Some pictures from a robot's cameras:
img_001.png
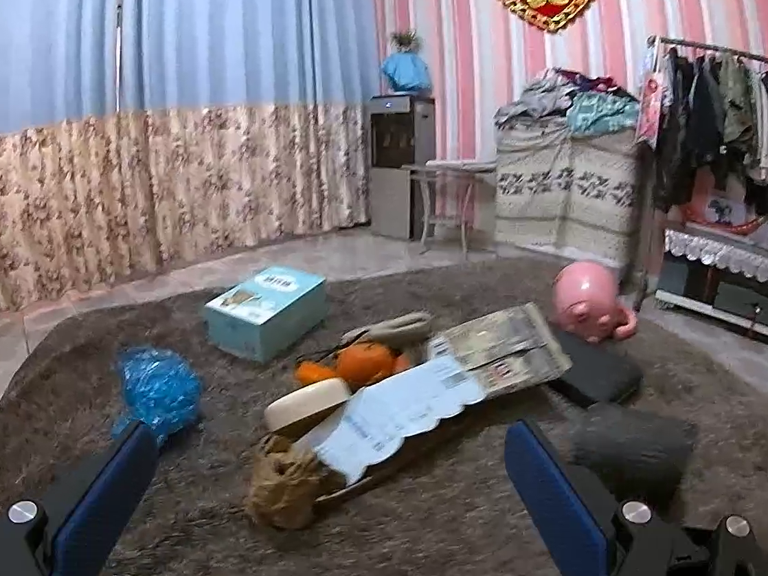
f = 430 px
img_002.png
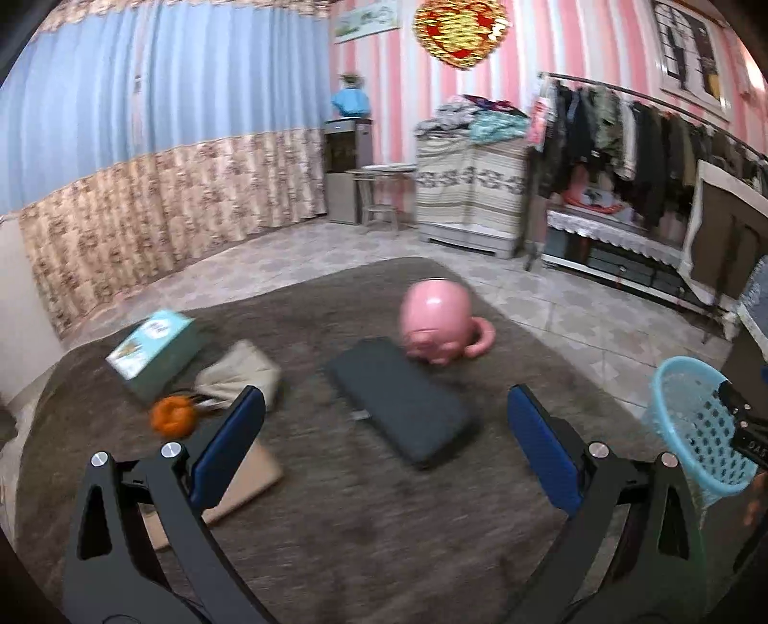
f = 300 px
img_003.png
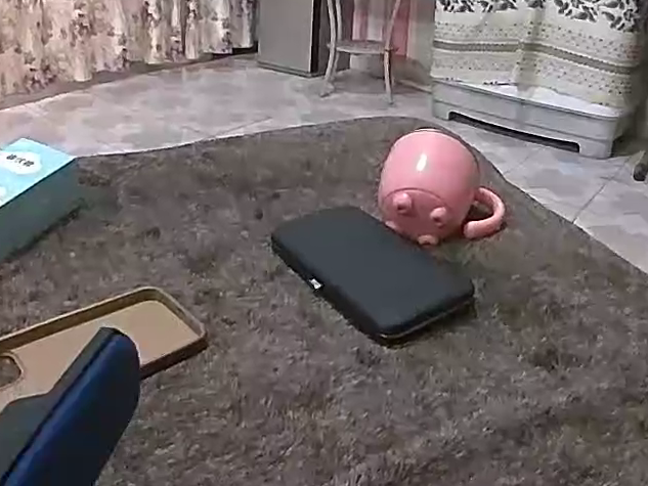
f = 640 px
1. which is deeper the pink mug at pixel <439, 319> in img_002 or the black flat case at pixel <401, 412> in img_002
The pink mug.
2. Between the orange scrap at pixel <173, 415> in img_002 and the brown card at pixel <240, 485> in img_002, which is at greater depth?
The orange scrap.
